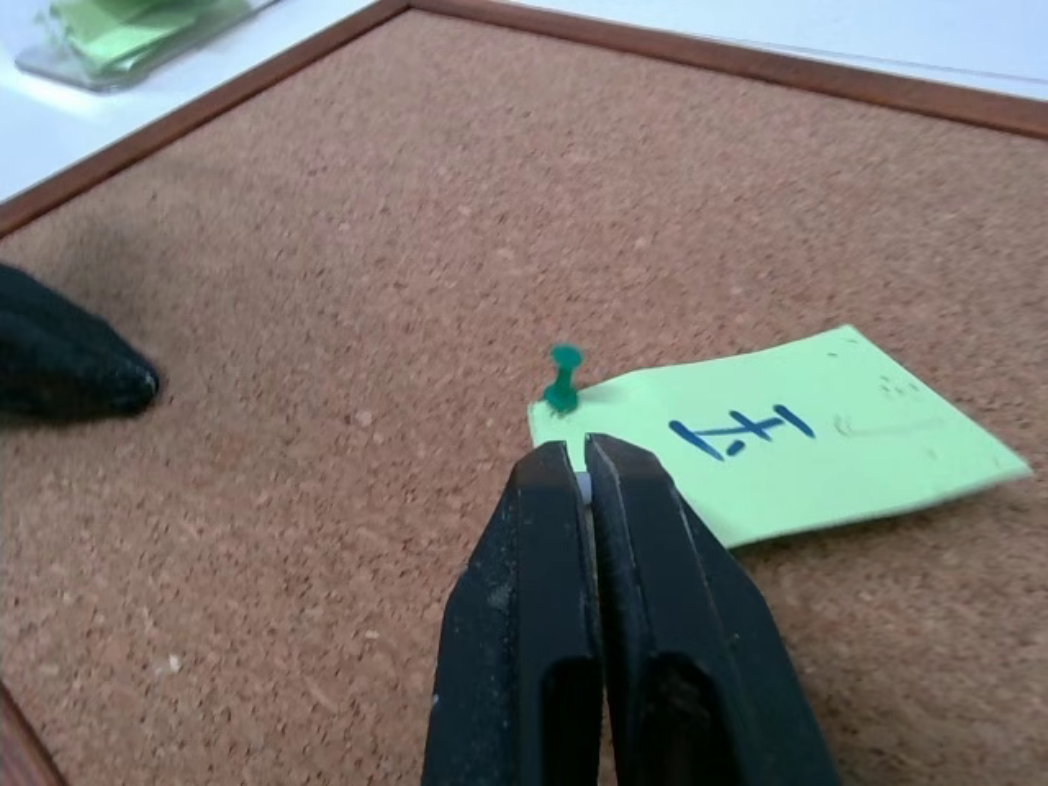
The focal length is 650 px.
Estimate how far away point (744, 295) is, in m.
0.154
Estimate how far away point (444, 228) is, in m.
0.184
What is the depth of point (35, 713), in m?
0.109
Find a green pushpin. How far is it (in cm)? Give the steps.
Position in the image: (564, 379)
Edge pixels: (558, 413), (566, 344)
Apparent span = sqrt((566 - 558)**2 + (413 - 344)**2) = 69 px
Actual span ~ 1.5 cm
Depth = focal length * actual span / apparent span = 650 * 1.5 / 69 = 14.1 cm
